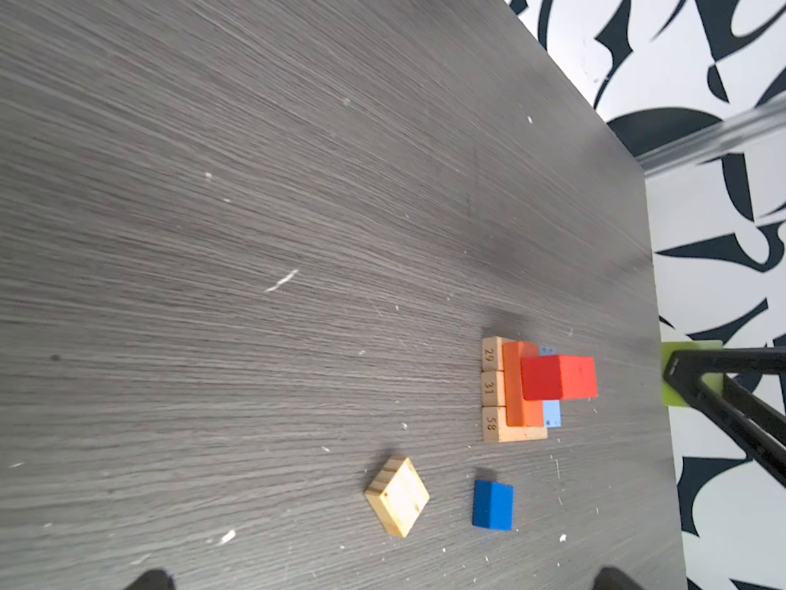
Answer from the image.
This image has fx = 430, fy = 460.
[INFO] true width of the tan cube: 0.03 m
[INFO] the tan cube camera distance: 0.24 m
